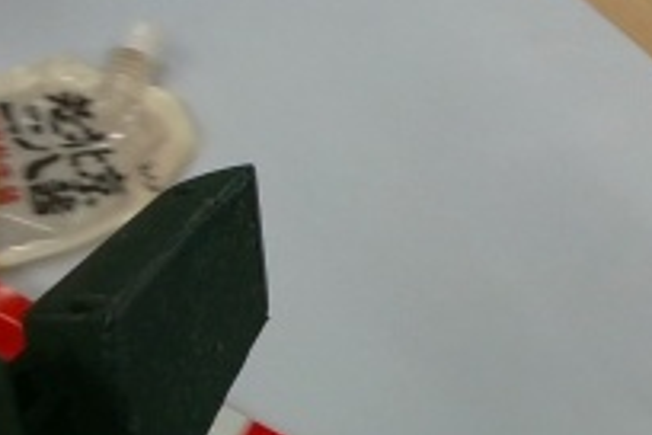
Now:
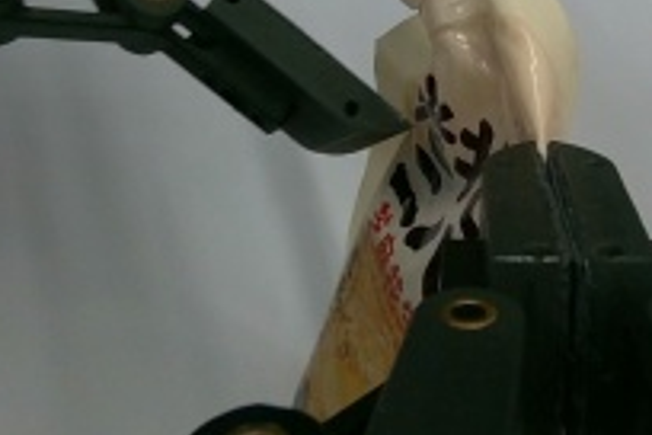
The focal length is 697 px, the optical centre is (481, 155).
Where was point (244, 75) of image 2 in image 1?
moved
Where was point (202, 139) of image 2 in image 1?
out of view
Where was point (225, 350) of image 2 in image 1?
out of view
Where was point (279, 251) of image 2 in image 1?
out of view
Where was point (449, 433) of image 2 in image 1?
on the gripper
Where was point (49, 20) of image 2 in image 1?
moved
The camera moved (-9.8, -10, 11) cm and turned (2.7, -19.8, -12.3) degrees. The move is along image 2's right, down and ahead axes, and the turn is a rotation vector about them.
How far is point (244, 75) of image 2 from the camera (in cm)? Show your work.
Match in image 1: it moved, so can't triangulate
Depth by eye: about 12.6 cm
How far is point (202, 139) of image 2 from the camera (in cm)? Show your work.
Match in image 1: out of view, so can't triangulate
Depth by eye: about 26.7 cm
